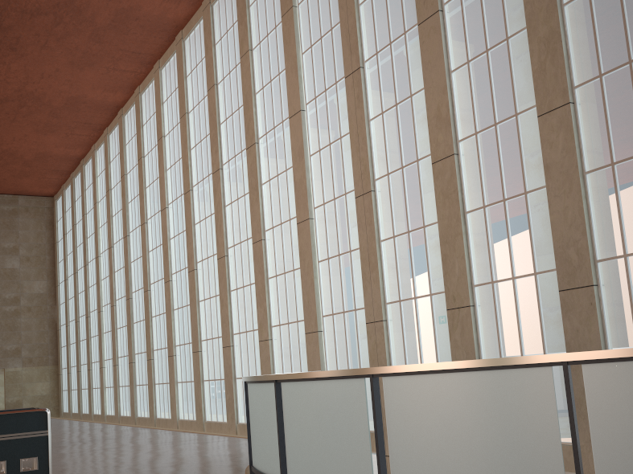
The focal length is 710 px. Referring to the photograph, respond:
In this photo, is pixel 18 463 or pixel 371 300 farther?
pixel 371 300

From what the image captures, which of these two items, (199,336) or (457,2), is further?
(199,336)

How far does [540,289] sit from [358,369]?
6.91 metres

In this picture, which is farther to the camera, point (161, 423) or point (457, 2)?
point (161, 423)

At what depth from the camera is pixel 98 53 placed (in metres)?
33.9

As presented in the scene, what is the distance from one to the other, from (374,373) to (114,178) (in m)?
36.5

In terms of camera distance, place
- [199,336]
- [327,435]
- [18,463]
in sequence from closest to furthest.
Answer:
[327,435]
[18,463]
[199,336]

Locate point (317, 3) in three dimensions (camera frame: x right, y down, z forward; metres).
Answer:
(0.02, -7.16, 22.30)

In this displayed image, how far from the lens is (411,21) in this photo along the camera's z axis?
59.8 ft

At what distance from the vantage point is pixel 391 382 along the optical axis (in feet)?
27.3

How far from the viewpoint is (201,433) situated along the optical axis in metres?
23.1

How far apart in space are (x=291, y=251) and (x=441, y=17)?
917cm

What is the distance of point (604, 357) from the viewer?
22.3 ft

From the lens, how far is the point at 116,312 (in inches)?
1631

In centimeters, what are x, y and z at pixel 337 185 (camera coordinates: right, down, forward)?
(61, -149, 2100)

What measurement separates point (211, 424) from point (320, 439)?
20.2 metres

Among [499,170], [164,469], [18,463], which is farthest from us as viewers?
[499,170]

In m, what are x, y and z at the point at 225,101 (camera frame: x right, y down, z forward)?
(-3.57, -5.30, 28.22)

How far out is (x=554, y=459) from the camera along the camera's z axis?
22.8 feet

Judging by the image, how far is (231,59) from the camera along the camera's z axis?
27.9 meters

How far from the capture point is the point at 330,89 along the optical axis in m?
21.5

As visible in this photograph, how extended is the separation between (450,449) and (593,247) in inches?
275

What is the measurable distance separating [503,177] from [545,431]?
901cm
